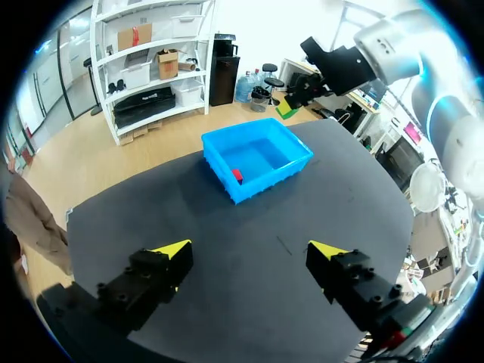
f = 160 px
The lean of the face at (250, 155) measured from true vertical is 87°.
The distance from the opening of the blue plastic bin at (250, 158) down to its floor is 6.9 cm.
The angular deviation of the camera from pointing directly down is 37°.
